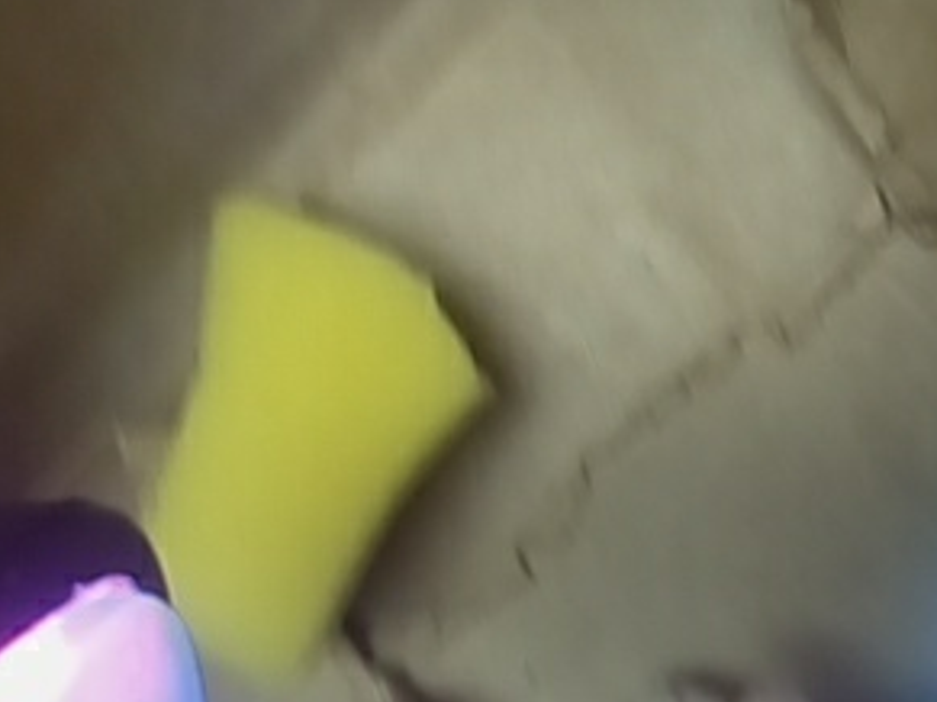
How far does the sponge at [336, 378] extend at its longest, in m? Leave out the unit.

0.055

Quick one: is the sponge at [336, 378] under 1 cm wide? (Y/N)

N.

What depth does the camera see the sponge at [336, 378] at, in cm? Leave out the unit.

13.7

